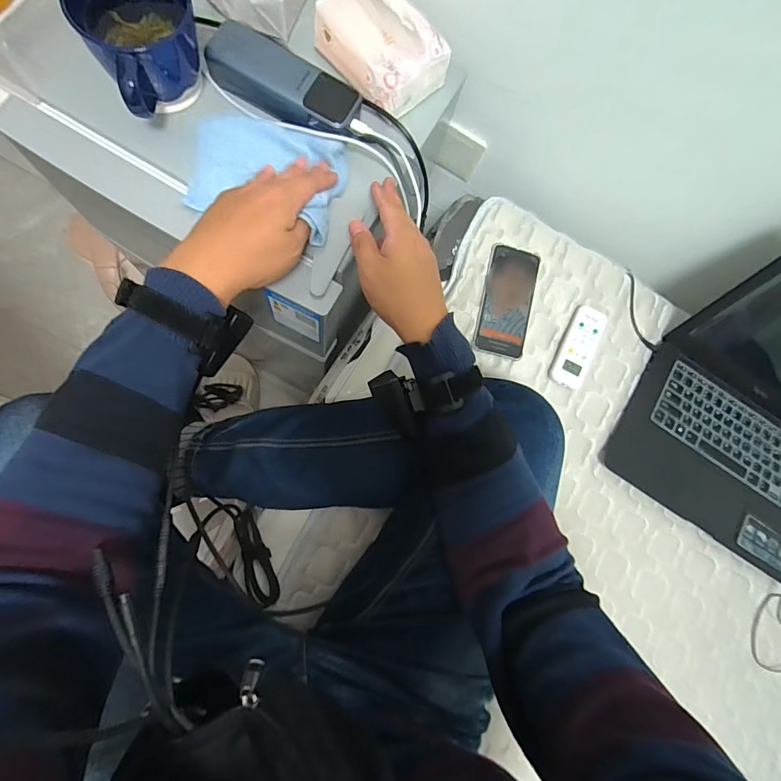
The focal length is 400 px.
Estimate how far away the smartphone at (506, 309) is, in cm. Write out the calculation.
Edges: (516, 248), (495, 355)
True span parallel to the image plane ≈ 16.0 cm
Span in pixels = √((516 - 495)² + (355 - 248)²) = 109 px
Distance from the camera = focal length · true span / span in pixels = 400 · 16.0 / 109 = 58.7 cm
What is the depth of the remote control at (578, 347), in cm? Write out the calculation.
Edges: (594, 309), (562, 386)
True span parallel to the image plane ≈ 12.6 cm
Span in pixels = √((594 - 562)² + (386 - 309)²) = 83 px
Distance from the camera = focal length · true span / span in pixels = 400 · 12.6 / 83 = 60.7 cm
